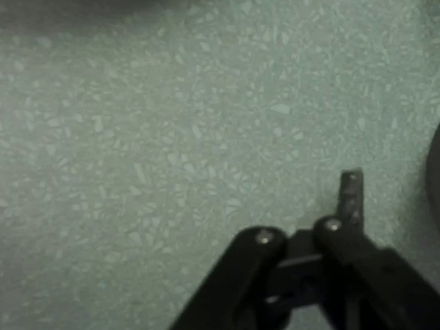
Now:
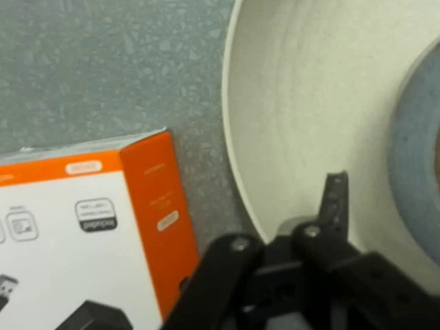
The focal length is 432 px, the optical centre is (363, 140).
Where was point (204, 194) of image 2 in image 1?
out of view
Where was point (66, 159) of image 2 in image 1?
out of view
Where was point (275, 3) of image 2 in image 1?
out of view
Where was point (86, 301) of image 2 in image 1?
out of view
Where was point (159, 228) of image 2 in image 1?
out of view
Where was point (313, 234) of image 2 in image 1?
on the gripper
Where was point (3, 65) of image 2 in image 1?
out of view
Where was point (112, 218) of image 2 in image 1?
out of view
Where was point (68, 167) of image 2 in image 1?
out of view
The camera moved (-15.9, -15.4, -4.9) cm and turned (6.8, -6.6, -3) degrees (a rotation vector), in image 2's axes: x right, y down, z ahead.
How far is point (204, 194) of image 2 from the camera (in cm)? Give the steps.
In image 1: out of view, so can't triangulate
Estimated depth ~ 23.8 cm
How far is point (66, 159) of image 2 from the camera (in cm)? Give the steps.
In image 1: out of view, so can't triangulate
Estimated depth ~ 19.8 cm
